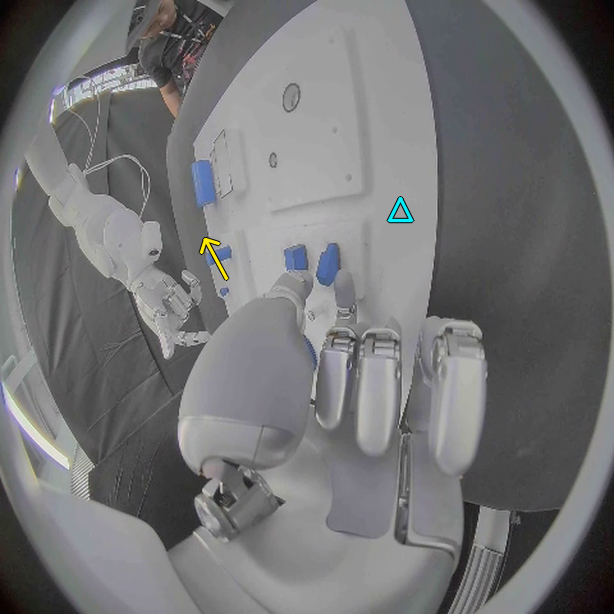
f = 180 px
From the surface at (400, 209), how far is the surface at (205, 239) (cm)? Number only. 35.2
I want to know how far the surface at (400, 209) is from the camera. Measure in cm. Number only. 10.4
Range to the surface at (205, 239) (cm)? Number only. 31.0
